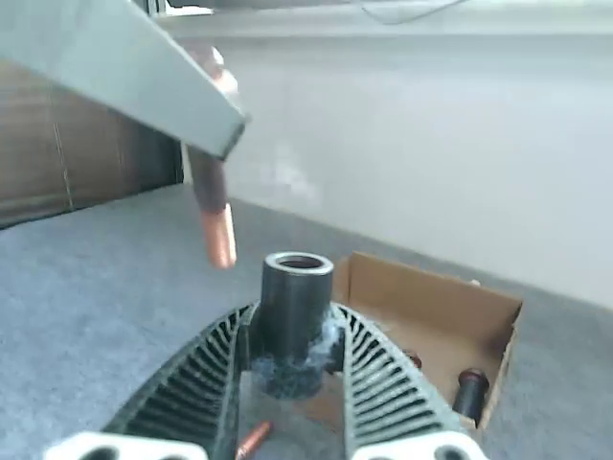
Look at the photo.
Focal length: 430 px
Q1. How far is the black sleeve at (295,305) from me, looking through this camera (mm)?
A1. around 105mm

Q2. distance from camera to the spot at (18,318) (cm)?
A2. around 38.3cm

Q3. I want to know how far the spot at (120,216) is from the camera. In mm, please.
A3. around 620mm

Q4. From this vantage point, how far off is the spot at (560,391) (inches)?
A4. around 12.2in

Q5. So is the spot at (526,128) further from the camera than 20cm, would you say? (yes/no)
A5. yes

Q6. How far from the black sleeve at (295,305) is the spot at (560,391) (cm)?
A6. around 29.0cm

